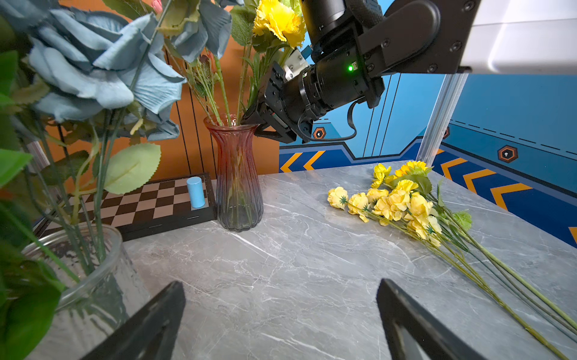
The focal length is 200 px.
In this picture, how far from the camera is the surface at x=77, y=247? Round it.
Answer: roughly 14 centimeters
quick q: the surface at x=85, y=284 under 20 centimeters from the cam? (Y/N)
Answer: Y
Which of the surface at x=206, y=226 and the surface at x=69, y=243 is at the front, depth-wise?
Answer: the surface at x=69, y=243
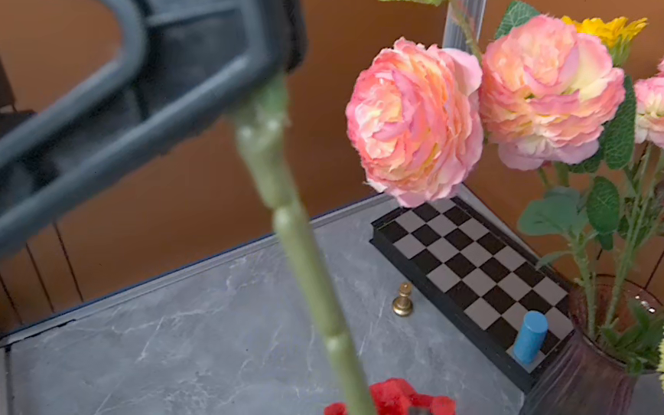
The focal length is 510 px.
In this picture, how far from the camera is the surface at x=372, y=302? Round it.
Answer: roughly 75 centimeters
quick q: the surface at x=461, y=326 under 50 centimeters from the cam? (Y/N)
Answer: N
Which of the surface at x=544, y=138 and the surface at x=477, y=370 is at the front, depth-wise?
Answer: the surface at x=544, y=138
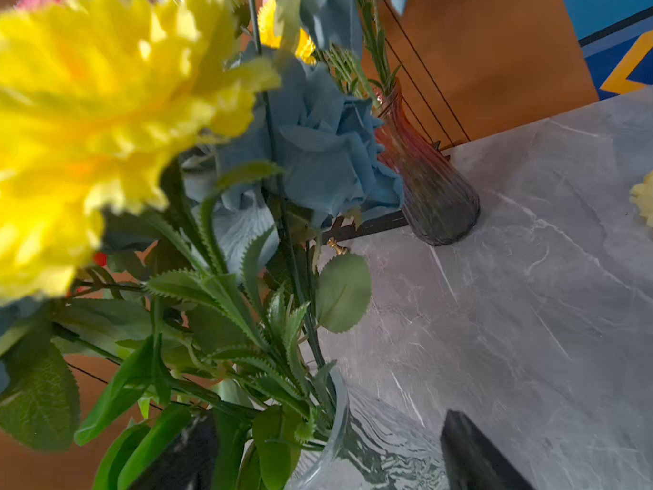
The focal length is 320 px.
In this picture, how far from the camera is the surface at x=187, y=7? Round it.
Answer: roughly 6 centimeters
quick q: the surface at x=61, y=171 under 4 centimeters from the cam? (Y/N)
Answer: N
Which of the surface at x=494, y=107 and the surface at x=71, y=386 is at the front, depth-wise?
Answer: the surface at x=71, y=386
